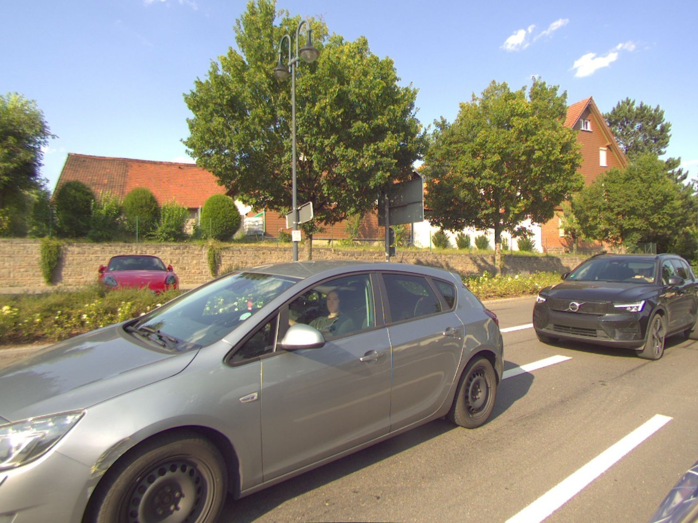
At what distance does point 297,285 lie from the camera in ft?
9.46

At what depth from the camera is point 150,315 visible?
3483mm

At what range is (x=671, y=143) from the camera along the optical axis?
125 feet

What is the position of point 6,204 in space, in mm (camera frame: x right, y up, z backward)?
(-15433, 2465, -19656)

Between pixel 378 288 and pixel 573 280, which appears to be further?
pixel 573 280

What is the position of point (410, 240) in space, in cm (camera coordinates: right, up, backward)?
(422, 139, -2985)

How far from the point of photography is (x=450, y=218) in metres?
19.4

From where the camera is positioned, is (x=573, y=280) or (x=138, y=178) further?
(x=138, y=178)

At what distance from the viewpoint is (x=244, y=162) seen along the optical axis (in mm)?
12112

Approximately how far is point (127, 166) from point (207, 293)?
4221cm

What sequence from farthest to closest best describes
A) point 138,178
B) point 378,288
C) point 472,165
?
1. point 138,178
2. point 472,165
3. point 378,288

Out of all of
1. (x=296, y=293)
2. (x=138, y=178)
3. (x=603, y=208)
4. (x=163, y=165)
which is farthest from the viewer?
(x=163, y=165)

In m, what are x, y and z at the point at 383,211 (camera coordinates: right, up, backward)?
(1.26, 1.76, -15.83)

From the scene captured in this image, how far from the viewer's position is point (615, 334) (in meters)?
6.46

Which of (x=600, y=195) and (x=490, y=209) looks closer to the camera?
(x=490, y=209)

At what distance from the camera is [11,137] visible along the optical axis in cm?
1920

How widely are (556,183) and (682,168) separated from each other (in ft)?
95.6

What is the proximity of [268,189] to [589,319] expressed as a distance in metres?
9.42

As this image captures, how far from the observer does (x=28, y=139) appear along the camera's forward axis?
20476mm

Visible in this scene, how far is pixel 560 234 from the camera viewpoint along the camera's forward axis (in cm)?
3472

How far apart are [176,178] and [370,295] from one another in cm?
4150

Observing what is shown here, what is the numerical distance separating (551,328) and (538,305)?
1.54ft

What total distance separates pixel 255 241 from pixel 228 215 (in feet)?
7.33
